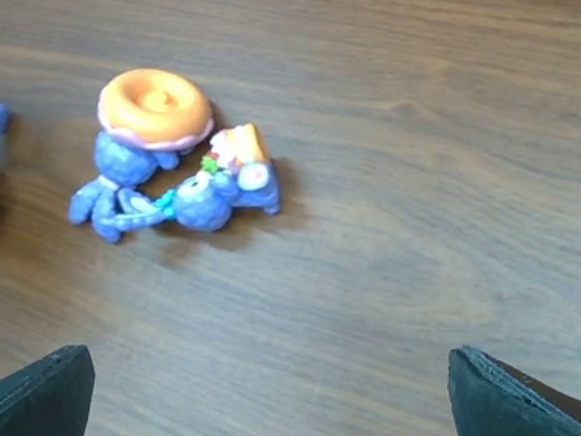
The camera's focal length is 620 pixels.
1. Along the viewing direction, how far away is the orange hat at (153,107)?
approximately 336 mm
2. What is the distance between the orange hat at (153,107) and the spot at pixel (310,109), measured point to point?
approximately 85 mm
3. Tell me the distance from the camera to the spot at pixel (310,109).
approximately 346 mm
4. distance camera the spot at pixel (481,200)
approximately 306 mm
5. What distance is the spot at pixel (542,57) from the camera at?
approximately 318 mm
6. how far is it the spot at pixel (304,203) to the spot at pixel (125,347)
approximately 127 mm
7. What's the length of the vector from the spot at pixel (244,350) to the spot at pixel (481,200)?
approximately 140 mm
8. How far from the spot at pixel (542,57) is the spot at pixel (315,331)?
approximately 177 mm
